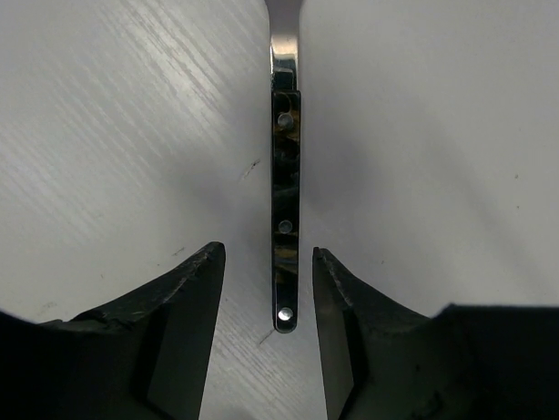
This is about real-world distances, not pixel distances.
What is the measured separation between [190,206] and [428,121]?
0.115 m

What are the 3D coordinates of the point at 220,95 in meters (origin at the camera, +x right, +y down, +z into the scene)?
(-0.025, -0.049, 0.153)

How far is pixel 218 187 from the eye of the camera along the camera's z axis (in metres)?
0.163

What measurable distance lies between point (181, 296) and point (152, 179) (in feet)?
0.280

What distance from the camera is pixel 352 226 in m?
0.174

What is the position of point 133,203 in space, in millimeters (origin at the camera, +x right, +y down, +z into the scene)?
(-67, -3, 163)

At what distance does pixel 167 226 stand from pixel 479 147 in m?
0.151

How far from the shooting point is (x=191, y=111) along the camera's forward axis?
15.4 cm

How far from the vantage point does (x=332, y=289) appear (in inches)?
3.72

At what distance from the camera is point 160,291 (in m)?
0.092

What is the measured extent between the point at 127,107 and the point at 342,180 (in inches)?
3.93

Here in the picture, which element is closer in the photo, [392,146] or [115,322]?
[115,322]

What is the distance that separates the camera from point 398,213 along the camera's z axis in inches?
6.84

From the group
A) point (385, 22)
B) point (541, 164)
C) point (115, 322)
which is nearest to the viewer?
point (115, 322)

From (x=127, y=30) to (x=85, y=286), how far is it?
0.386 ft

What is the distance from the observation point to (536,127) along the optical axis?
0.549ft

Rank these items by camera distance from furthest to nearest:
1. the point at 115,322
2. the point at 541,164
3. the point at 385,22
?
1. the point at 541,164
2. the point at 385,22
3. the point at 115,322

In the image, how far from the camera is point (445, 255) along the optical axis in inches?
7.16

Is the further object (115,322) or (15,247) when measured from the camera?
(15,247)

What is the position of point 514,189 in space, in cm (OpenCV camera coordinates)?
(11.6, -1.0, 17.5)

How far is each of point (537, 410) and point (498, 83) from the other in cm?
17.0

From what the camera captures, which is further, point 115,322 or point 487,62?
point 487,62

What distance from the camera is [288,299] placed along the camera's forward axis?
0.174 metres
